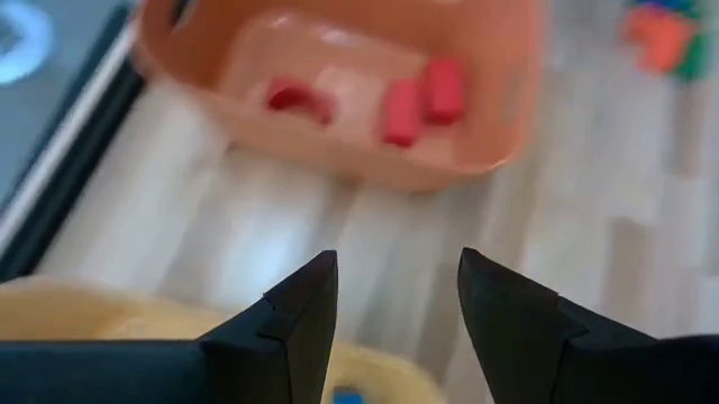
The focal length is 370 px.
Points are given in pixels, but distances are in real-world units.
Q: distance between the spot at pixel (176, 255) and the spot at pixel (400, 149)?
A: 226 mm
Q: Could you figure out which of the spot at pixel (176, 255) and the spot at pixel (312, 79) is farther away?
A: The spot at pixel (312, 79)
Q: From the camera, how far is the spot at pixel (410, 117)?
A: 340 mm
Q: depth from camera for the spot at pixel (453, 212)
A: 359 mm
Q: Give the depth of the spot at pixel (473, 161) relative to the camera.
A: 318 mm
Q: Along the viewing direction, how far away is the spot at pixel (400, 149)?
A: 359 mm
